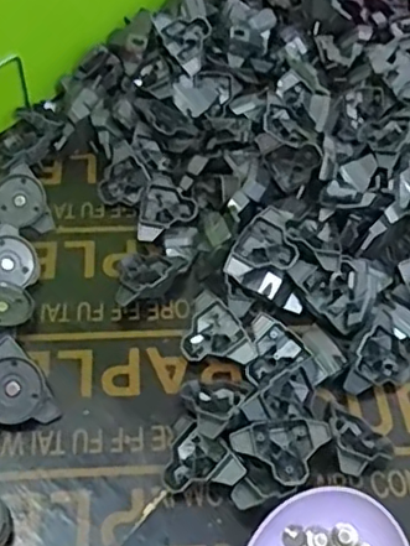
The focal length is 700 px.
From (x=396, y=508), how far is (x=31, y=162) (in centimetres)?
37.9

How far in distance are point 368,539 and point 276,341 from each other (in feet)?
0.446

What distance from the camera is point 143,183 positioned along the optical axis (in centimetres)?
56.1

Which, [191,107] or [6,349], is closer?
[6,349]

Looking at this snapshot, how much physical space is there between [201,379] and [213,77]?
29.4cm

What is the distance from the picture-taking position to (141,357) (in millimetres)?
494

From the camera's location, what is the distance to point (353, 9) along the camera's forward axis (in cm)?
66.1

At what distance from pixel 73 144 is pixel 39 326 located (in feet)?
0.570

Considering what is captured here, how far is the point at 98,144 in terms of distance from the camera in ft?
1.929

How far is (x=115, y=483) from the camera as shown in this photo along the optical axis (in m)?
0.443

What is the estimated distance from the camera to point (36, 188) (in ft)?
1.801

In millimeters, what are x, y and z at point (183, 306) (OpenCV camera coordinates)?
(-16, 25, 518)

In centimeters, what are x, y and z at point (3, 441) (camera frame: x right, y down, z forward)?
(-13.0, 10.8, 45.0)

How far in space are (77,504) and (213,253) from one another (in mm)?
193

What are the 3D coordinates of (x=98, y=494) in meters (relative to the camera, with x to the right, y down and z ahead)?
(-0.067, 0.138, 0.440)

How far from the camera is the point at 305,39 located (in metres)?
0.654

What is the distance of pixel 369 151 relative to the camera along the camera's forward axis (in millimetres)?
575

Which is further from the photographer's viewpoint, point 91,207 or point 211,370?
point 91,207

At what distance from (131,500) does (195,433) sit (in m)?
0.056

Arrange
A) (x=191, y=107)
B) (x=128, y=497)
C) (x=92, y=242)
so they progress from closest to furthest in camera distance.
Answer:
(x=128, y=497) < (x=92, y=242) < (x=191, y=107)

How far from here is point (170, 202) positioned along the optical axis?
553 millimetres

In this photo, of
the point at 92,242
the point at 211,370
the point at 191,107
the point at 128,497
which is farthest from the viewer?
the point at 191,107

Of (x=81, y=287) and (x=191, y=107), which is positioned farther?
(x=191, y=107)
